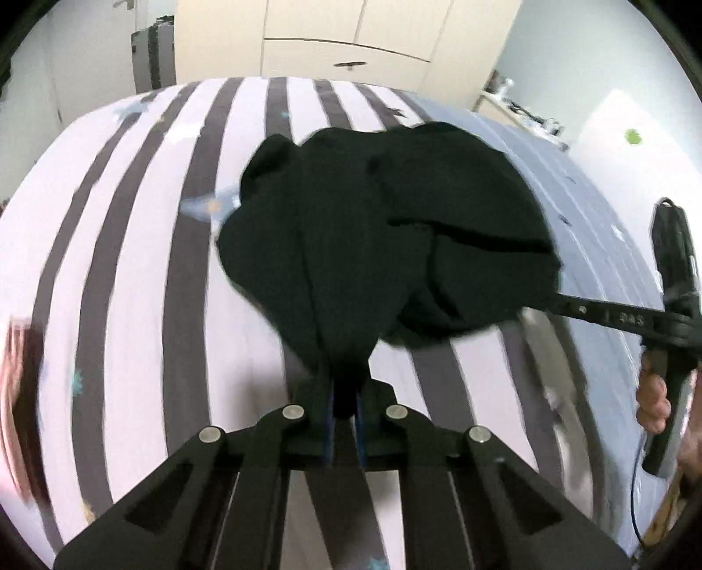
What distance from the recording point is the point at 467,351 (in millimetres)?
218

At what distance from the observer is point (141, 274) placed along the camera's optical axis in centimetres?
19.5

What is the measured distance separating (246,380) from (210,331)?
0.158 feet

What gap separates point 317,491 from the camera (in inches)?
5.52

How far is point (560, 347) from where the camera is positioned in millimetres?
246

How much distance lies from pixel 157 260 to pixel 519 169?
0.693 m

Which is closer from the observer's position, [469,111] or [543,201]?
[543,201]

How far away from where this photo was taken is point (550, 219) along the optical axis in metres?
0.401

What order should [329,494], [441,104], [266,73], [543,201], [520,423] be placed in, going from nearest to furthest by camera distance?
[329,494], [520,423], [543,201], [441,104], [266,73]

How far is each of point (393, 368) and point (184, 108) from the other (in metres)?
0.559

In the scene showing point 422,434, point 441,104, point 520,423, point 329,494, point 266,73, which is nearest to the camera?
point 422,434

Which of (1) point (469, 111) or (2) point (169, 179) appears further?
(1) point (469, 111)

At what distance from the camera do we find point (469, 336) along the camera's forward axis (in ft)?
0.741

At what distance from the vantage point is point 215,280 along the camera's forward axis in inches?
8.21

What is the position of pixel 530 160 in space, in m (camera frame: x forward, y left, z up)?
(0.561, -0.524, 0.361)

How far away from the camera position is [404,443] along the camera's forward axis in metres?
0.069

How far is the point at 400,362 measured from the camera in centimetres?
20.2

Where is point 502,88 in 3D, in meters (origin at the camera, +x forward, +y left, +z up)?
(0.988, -0.877, 1.114)

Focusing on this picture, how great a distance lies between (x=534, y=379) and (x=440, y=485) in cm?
24.8

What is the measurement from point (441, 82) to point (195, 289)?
1.541m

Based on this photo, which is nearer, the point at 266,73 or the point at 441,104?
the point at 441,104

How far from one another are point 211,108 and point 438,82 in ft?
4.200

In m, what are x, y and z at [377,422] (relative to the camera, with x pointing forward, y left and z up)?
(0.081, -0.010, -0.045)
